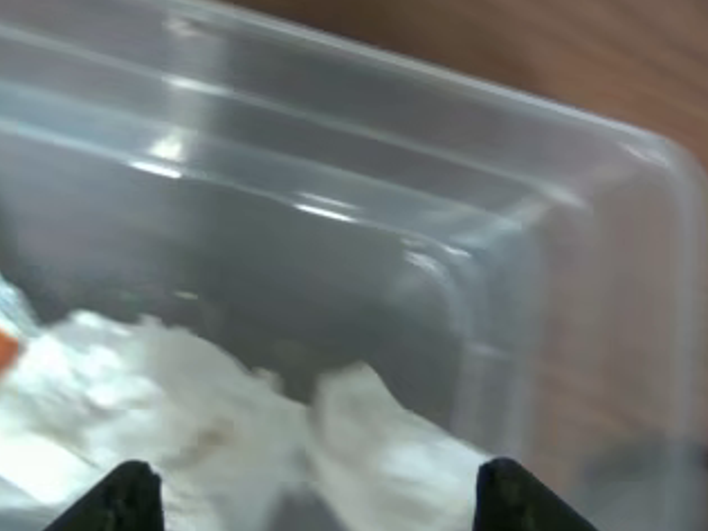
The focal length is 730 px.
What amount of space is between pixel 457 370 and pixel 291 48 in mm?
122

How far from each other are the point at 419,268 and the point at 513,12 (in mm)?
117

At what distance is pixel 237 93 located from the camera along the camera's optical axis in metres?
0.241

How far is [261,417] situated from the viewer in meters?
0.219

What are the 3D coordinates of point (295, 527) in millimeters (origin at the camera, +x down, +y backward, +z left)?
(83, -233, 19)

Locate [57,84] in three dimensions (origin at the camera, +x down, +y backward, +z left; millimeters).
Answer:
(-61, -239, 101)

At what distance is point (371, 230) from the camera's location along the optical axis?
0.261 metres

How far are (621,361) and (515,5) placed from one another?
0.146m

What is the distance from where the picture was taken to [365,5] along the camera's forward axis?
11.13 inches

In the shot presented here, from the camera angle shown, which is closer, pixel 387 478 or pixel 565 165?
pixel 387 478

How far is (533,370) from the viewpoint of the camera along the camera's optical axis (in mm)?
268

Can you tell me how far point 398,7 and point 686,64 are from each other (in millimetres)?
125

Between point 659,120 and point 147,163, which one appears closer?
point 147,163

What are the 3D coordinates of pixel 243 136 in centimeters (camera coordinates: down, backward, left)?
(-4.5, -25.3, 3.9)

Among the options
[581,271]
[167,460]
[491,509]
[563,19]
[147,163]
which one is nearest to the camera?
[491,509]

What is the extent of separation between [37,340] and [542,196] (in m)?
0.180

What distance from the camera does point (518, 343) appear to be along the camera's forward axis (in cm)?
26.8

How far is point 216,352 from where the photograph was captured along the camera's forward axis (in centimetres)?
21.8

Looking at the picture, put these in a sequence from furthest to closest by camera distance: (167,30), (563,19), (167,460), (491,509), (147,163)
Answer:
(563,19) > (147,163) > (167,30) > (167,460) > (491,509)

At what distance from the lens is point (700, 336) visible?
286 mm

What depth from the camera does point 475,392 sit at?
258mm

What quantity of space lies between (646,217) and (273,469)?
175 millimetres

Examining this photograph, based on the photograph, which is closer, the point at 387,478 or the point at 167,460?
the point at 167,460
